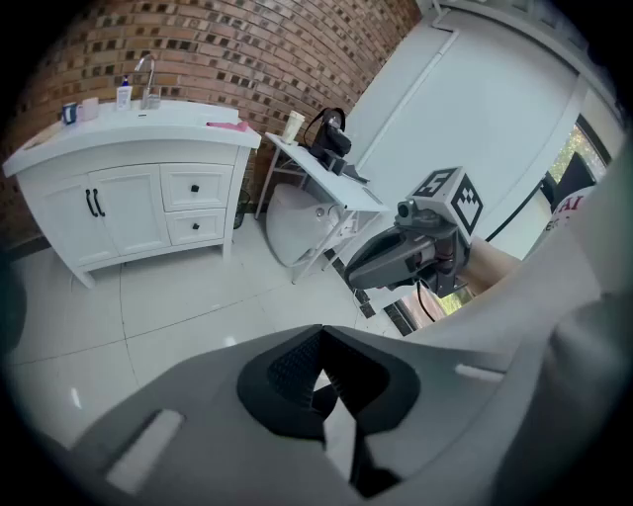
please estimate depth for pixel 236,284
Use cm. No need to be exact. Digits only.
90
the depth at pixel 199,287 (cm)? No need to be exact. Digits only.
75
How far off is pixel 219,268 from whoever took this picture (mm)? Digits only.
895
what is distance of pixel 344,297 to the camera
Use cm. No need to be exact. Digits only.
131
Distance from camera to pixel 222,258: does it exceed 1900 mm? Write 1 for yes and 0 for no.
0
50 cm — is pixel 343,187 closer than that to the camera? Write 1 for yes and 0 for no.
0
